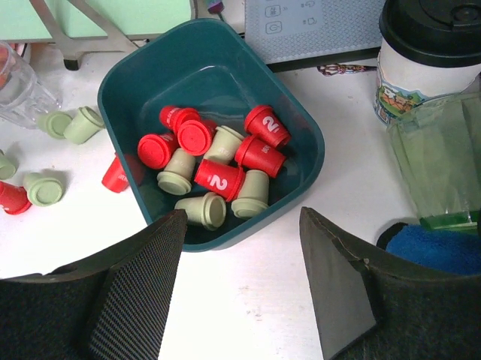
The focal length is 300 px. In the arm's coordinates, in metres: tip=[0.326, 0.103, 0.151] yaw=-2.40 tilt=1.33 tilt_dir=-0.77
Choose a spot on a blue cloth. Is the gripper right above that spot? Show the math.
Blue cloth: at (443, 251)
Spot straight below the gripper: (273, 264)
Offset right in the image ≈ 0.139 m
Offset up in the image ≈ 0.001 m
Image right, in the arm's axes = (cos(yaw), sin(yaw)) = (cos(-2.40), sin(-2.40)) = (-0.737, -0.675)
Image up, in the arm's axes = (-sin(yaw), cos(yaw)) = (0.675, -0.737)
Move = offset right × image right + offset up × image up = 0.139 × (-0.737, -0.675) + 0.001 × (0.675, -0.737) = (-0.102, -0.095) m
Target = tip + move = (0.326, 0.103) + (-0.102, -0.095) = (0.224, 0.008) m
Length of the move = √((-0.102)² + (-0.095)²) = 0.139 m
Lined up (within 0.02 m)? 0.139 ≥ 0.02, so no
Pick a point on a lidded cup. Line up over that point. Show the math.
Lidded cup: at (429, 53)
Spot straight below the gripper: (273, 264)
Offset right in the image ≈ 0.128 m
Offset up in the image ≈ 0.113 m
Image right, in the arm's axes = (cos(yaw), sin(yaw)) = (cos(-2.40), sin(-2.40)) = (-0.737, -0.675)
Image up, in the arm's axes = (-sin(yaw), cos(yaw)) = (0.675, -0.737)
Move = offset right × image right + offset up × image up = 0.128 × (-0.737, -0.675) + 0.113 × (0.675, -0.737) = (-0.018, -0.170) m
Target = tip + move = (0.326, 0.103) + (-0.018, -0.170) = (0.308, -0.067) m
Length of the move = √((-0.018)² + (-0.170)²) = 0.171 m
Lined up to begin with (within 0.02 m)? 0.171 ≥ 0.02, so no
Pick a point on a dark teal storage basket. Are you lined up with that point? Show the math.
Dark teal storage basket: at (143, 75)
Spot straight below the gripper: (273, 264)
Offset right in the image ≈ -0.138 m
Offset up in the image ≈ 0.217 m
Image right, in the arm's axes = (cos(yaw), sin(yaw)) = (cos(-2.40), sin(-2.40)) = (-0.737, -0.675)
Image up, in the arm's axes = (-sin(yaw), cos(yaw)) = (0.675, -0.737)
Move = offset right × image right + offset up × image up = -0.138 × (-0.737, -0.675) + 0.217 × (0.675, -0.737) = (0.248, -0.067) m
Target = tip + move = (0.326, 0.103) + (0.248, -0.067) = (0.574, 0.036) m
Length of the move = √(0.248² + (-0.067)²) = 0.257 m
Lined up (within 0.02 m)? 0.257 ≥ 0.02, so no
